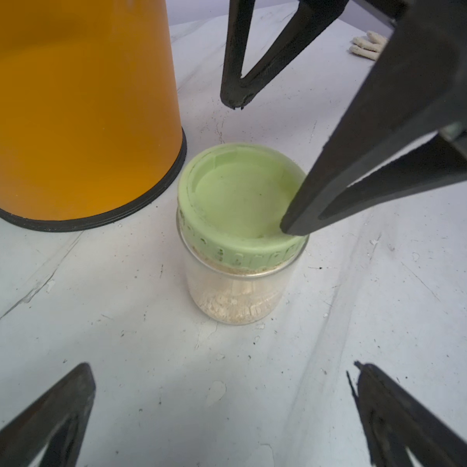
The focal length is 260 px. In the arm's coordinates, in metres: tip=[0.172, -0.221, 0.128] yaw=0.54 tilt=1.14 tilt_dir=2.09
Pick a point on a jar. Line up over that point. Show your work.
Jar: pixel (240, 182)
Spot straight below the gripper: (221, 414)
Error right in the picture ~ 0.005 m
Error up in the picture ~ 0.095 m
Picture right, in the arm's axes = (cos(yaw), sin(yaw)) = (cos(0.54), sin(0.54)) = (0.858, 0.514)
Picture up, in the arm's axes = (-sin(yaw), cos(yaw)) = (-0.514, 0.858)
Move = error right * picture right + error up * picture up = 0.005 * (0.858, 0.514) + 0.095 * (-0.514, 0.858) = (-0.045, 0.084) m
Target = tip + move = (0.172, -0.221) + (-0.045, 0.084) = (0.127, -0.137) m
Distance to move = sqrt((-0.045)**2 + 0.084**2) = 0.095 m
Lined up to begin with (within 0.02 m)? 0.095 >= 0.02, so no
